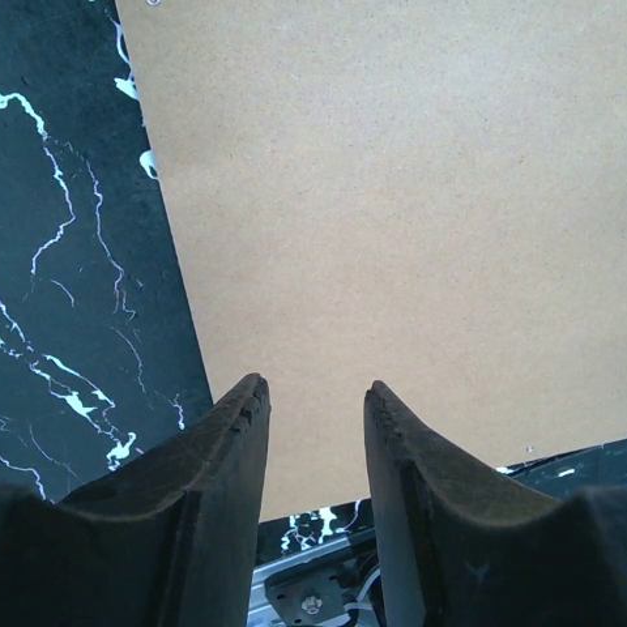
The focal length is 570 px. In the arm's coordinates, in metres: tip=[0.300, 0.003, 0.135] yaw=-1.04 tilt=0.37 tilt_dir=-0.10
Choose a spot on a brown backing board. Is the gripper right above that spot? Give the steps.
Brown backing board: at (465, 175)
Where the gripper would land: (258, 217)
Gap right in the picture ≈ 0.093 m
Gap up in the picture ≈ 0.013 m
Picture right, in the arm's axes = (cos(yaw), sin(yaw)) = (cos(-1.04), sin(-1.04)) = (0.506, -0.862)
Picture up, in the arm's axes = (-sin(yaw), cos(yaw)) = (0.862, 0.506)
Move = gap right × picture right + gap up × picture up = 0.093 × (0.506, -0.862) + 0.013 × (0.862, 0.506) = (0.058, -0.074) m
Target = tip + move = (0.300, 0.003) + (0.058, -0.074) = (0.358, -0.071) m
Length of the move = √(0.058² + (-0.074)²) = 0.094 m
Lined up (within 0.02 m)? 0.094 ≥ 0.02, so no
